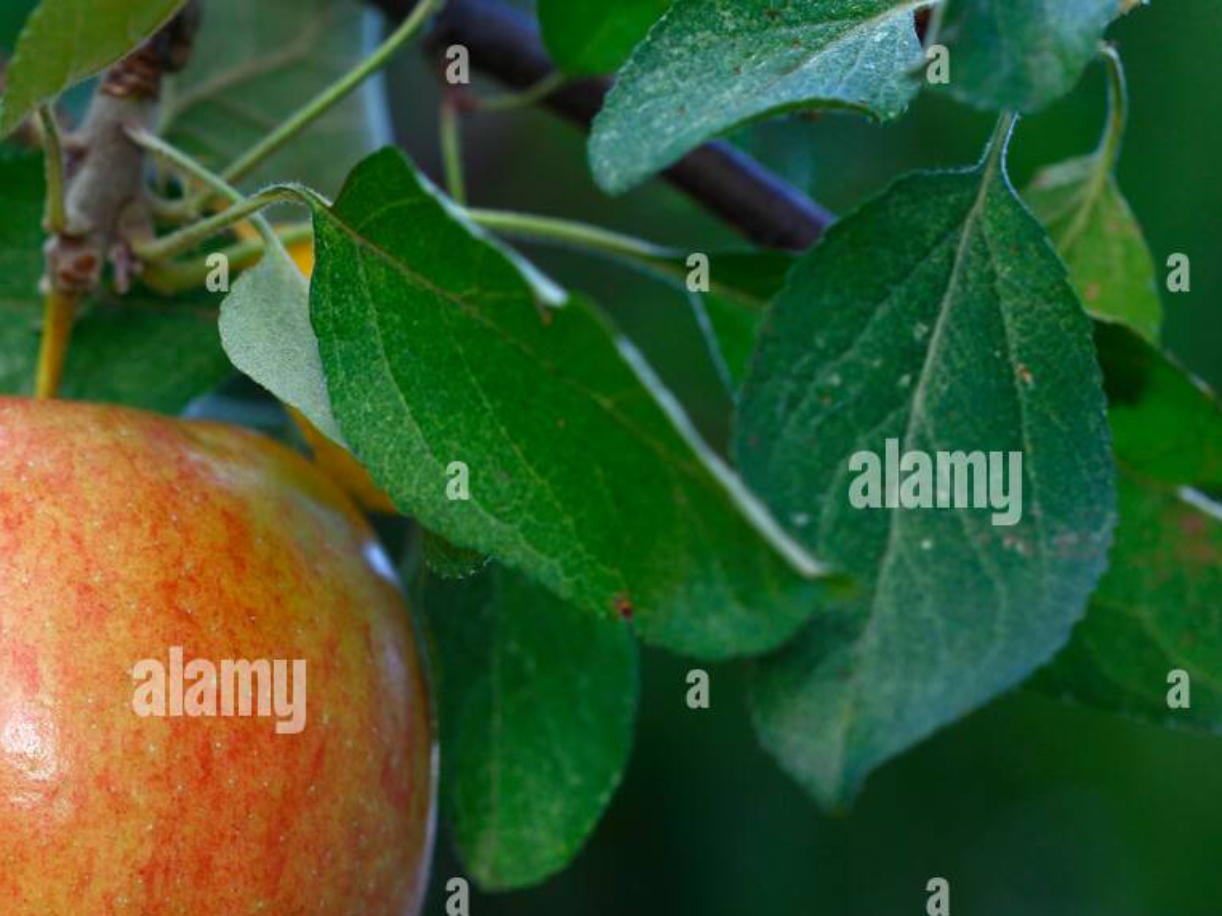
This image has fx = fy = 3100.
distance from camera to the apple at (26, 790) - 11.0 in.
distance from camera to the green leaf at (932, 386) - 10.7 in.
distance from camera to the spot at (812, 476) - 10.6 in.
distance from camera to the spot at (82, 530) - 11.2 in.
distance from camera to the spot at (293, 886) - 11.5 in.
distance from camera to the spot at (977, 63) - 10.3 in.
